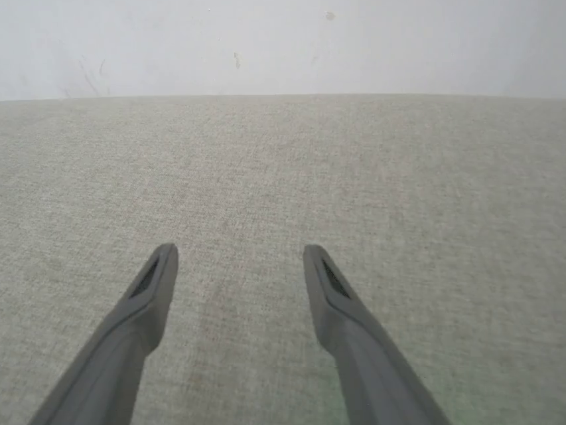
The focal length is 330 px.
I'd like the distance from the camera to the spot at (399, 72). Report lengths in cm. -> It's roughly 44.0 cm from the lens.
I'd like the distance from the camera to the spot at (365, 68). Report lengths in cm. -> It's roughly 44.3 cm from the lens.
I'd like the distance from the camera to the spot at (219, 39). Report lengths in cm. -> It's roughly 45.1 cm from the lens.
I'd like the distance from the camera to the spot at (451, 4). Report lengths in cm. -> It's roughly 38.8 cm from the lens.
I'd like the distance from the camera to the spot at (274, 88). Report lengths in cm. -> It's roughly 47.9 cm from the lens.
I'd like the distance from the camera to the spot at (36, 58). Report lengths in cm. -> It's roughly 51.5 cm from the lens.
